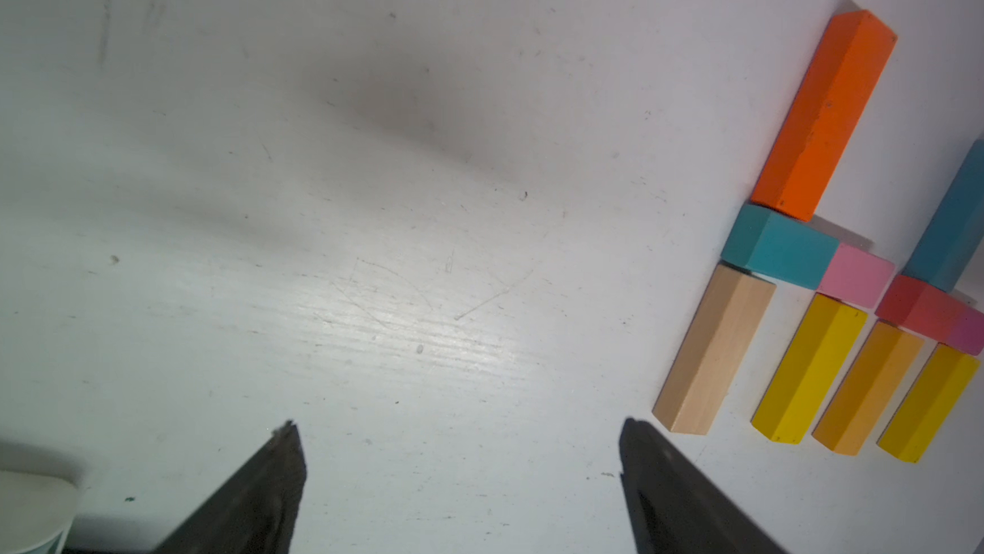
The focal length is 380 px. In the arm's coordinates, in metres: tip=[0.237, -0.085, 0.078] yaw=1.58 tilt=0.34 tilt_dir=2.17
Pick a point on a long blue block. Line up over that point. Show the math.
Long blue block: at (778, 248)
Spot straight below the gripper: (423, 308)
Gap right in the image ≈ 0.175 m
Gap up in the image ≈ 0.012 m
Image right, in the arm's axes = (cos(yaw), sin(yaw)) = (cos(1.58), sin(1.58)) = (-0.009, 1.000)
Image up, in the arm's axes = (-sin(yaw), cos(yaw)) = (-1.000, -0.009)
Move = gap right × image right + gap up × image up = 0.175 × (-0.009, 1.000) + 0.012 × (-1.000, -0.009) = (-0.014, 0.175) m
Goal = tip + move = (0.237, -0.085) + (-0.014, 0.175) = (0.223, 0.090) m
Length of the move = √((-0.014)² + 0.175²) = 0.176 m
Lined up before the move (within 0.02 m)? 0.176 ≥ 0.02, so no
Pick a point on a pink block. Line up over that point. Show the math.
Pink block: at (857, 274)
Spot straight below the gripper: (423, 308)
Gap right in the image ≈ 0.246 m
Gap up in the image ≈ -0.010 m (measured in the arm's xy plane; from this camera angle, the point appears above the landing spot)
Image right, in the arm's axes = (cos(yaw), sin(yaw)) = (cos(1.58), sin(1.58)) = (-0.009, 1.000)
Image up, in the arm's axes = (-sin(yaw), cos(yaw)) = (-1.000, -0.009)
Move = gap right × image right + gap up × image up = 0.246 × (-0.009, 1.000) + (-0.010) × (-1.000, -0.009) = (0.008, 0.246) m
Goal = tip + move = (0.237, -0.085) + (0.008, 0.246) = (0.245, 0.161) m
Length of the move = √(0.008² + 0.246²) = 0.246 m
Lined up before the move (within 0.02 m)? 0.246 ≥ 0.02, so no
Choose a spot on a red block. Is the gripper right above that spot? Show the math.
Red block: at (918, 307)
Spot straight below the gripper: (423, 308)
Gap right in the image ≈ 0.321 m
Gap up in the image ≈ -0.042 m
Image right, in the arm's axes = (cos(yaw), sin(yaw)) = (cos(1.58), sin(1.58)) = (-0.009, 1.000)
Image up, in the arm's axes = (-sin(yaw), cos(yaw)) = (-1.000, -0.009)
Move = gap right × image right + gap up × image up = 0.321 × (-0.009, 1.000) + (-0.042) × (-1.000, -0.009) = (0.039, 0.321) m
Goal = tip + move = (0.237, -0.085) + (0.039, 0.321) = (0.276, 0.236) m
Length of the move = √(0.039² + 0.321²) = 0.323 m
Lined up (within 0.02 m)? 0.323 ≥ 0.02, so no
